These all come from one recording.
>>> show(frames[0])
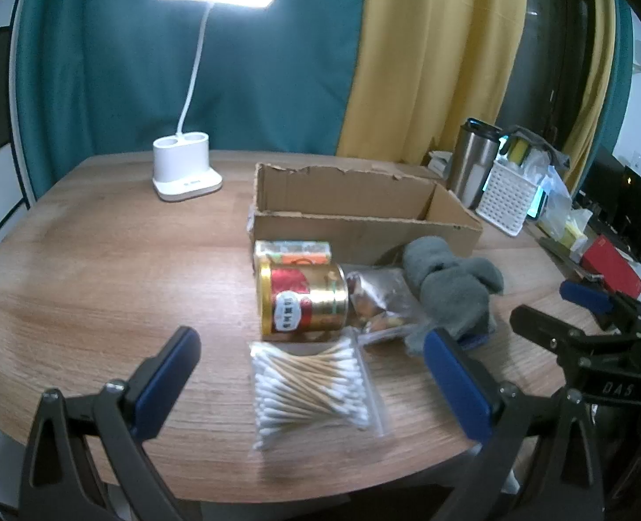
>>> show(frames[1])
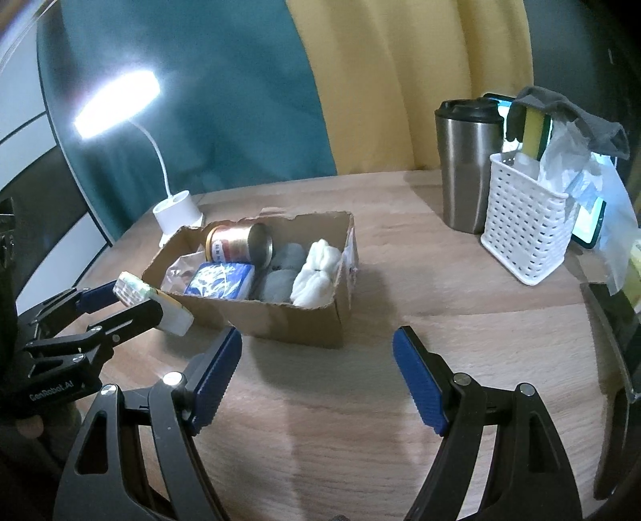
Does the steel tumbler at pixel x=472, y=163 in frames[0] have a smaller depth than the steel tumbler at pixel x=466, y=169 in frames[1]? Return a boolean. False
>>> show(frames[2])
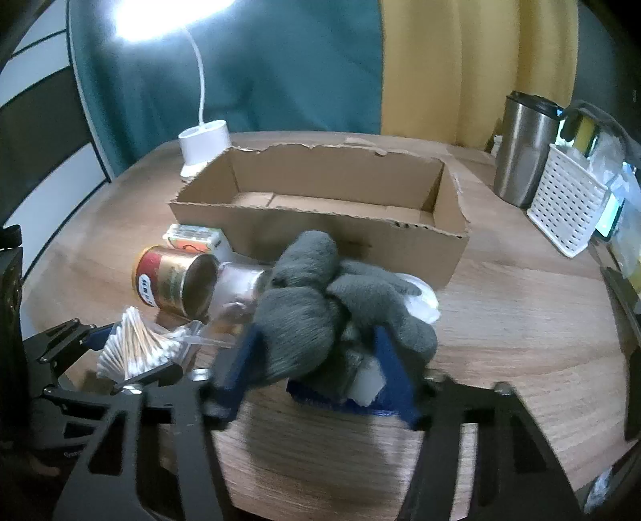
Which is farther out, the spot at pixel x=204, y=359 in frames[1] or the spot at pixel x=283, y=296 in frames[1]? spot at pixel x=283, y=296 in frames[1]
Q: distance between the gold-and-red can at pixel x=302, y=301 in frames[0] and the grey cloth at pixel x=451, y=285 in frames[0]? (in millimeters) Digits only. 113
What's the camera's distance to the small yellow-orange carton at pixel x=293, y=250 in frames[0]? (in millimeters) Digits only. 226
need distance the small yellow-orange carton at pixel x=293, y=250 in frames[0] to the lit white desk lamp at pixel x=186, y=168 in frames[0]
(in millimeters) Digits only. 262
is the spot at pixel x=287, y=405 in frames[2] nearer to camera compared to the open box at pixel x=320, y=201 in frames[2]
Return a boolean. True
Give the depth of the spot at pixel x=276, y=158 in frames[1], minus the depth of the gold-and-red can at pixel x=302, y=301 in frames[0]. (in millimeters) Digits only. 320
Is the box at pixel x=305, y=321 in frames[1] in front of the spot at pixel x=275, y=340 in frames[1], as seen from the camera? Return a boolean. True
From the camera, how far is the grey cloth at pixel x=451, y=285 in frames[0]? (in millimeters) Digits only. 189
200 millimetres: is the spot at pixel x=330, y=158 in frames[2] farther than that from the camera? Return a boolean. True
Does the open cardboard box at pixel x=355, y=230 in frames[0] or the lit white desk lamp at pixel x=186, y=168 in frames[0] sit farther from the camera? lit white desk lamp
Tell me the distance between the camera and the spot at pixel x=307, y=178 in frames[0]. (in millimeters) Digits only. 327
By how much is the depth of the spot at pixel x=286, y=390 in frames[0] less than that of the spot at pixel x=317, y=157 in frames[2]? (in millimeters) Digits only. 110
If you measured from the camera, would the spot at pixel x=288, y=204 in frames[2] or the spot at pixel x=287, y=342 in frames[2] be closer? spot at pixel x=287, y=342 in frames[2]
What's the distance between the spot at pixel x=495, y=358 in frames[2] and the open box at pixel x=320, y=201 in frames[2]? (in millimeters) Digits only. 247
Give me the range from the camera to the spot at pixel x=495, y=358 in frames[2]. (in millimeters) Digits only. 145
